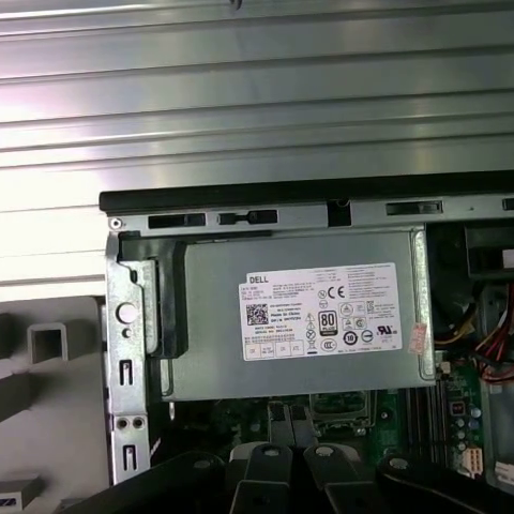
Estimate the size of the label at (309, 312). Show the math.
Real span ≈ 7.7 cm
Opposite edges: (241, 317), (398, 306)
Span in the image = √((398 - 241)² + (317 - 306)²) = 157 px
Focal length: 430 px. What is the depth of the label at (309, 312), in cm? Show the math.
Depth = focal length · real span / span in the image = 430 · 7.7 / 157 = 21.1 cm
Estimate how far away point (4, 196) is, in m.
0.369
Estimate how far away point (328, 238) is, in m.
0.207
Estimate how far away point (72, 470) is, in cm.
35.3
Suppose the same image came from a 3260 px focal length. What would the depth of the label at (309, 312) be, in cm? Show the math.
Depth = focal length · real span / span in the image = 3260 · 7.7 / 157 = 159.9 cm
